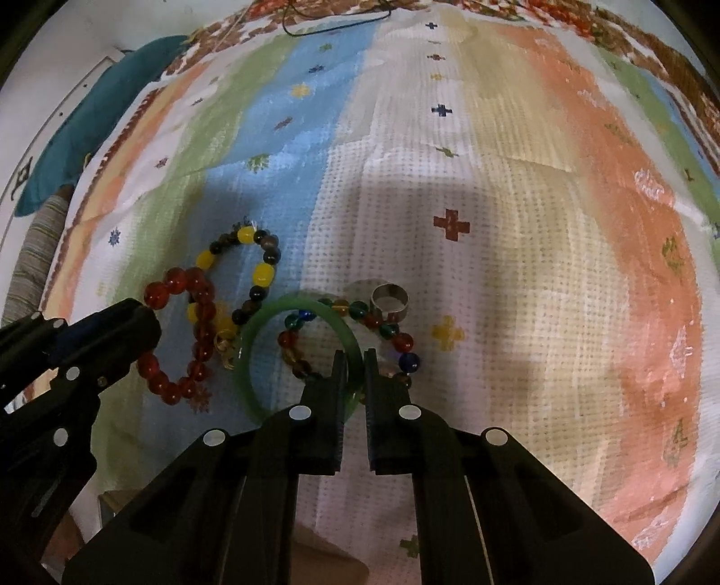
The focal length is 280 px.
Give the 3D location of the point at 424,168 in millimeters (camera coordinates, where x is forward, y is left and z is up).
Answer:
(153, -39, 77)

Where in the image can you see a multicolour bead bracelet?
(396, 338)

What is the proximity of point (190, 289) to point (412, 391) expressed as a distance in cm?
11.7

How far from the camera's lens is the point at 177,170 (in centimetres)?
22.6

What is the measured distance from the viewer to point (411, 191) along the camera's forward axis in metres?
0.150

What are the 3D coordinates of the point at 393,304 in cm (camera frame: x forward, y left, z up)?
(13.3, -1.6, -0.5)

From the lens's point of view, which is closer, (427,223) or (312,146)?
(427,223)

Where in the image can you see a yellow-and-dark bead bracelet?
(261,270)

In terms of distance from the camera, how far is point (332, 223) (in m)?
0.156

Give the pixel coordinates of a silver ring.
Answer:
[389,299]

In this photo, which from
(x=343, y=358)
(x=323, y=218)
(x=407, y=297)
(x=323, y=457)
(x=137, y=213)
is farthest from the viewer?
(x=137, y=213)

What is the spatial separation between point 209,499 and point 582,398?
6.16 inches

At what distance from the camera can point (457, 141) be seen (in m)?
0.157

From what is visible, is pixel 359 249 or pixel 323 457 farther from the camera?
pixel 359 249

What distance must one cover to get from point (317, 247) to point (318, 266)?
0.040 feet

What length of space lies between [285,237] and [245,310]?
50 mm

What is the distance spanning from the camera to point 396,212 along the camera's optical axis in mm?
148

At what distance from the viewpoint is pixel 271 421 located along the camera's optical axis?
0.071 metres

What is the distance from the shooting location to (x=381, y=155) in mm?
164

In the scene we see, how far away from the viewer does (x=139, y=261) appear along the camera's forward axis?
19.2 cm

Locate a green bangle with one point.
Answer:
(245, 360)
